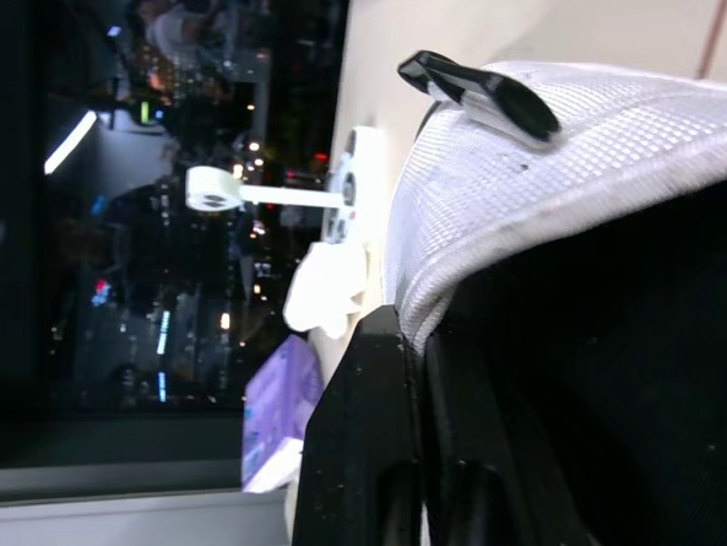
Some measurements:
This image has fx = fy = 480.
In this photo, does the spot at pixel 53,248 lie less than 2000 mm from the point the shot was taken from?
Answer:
Yes.
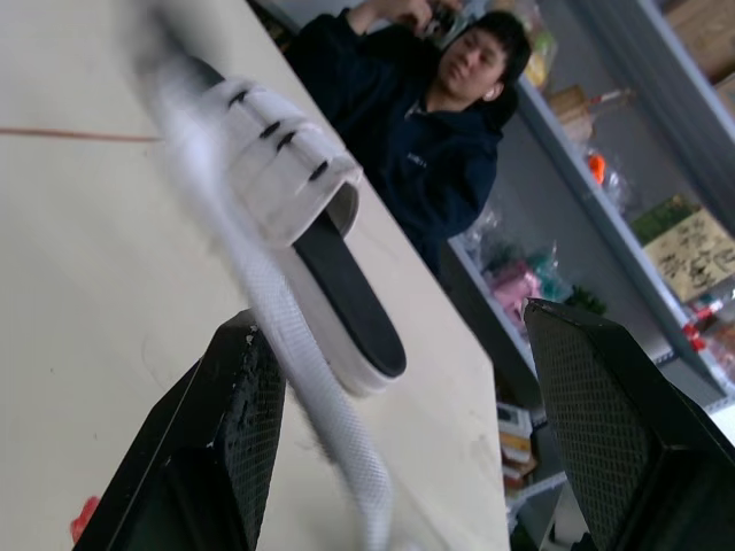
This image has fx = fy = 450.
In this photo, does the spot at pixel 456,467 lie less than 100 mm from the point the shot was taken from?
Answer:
No.
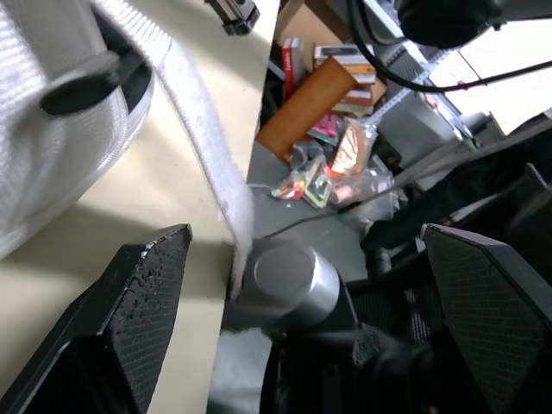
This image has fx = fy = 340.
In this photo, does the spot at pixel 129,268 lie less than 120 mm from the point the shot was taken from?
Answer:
Yes.
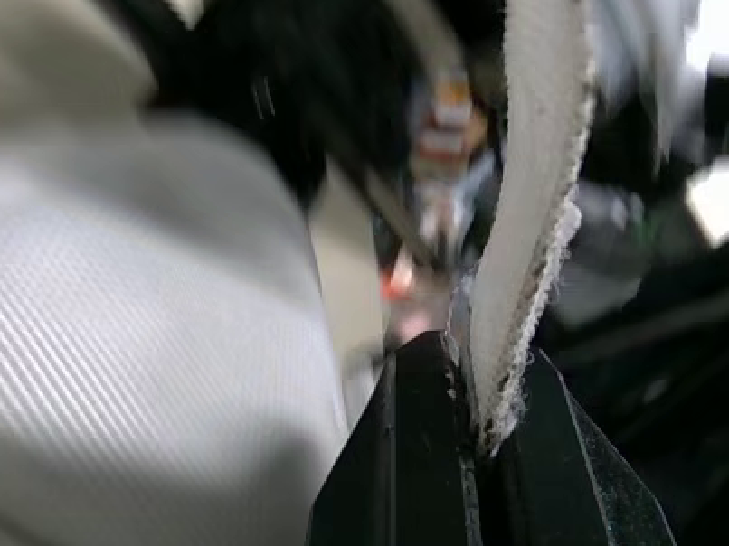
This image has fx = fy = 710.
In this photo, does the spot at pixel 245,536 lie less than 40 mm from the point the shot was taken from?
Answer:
No.
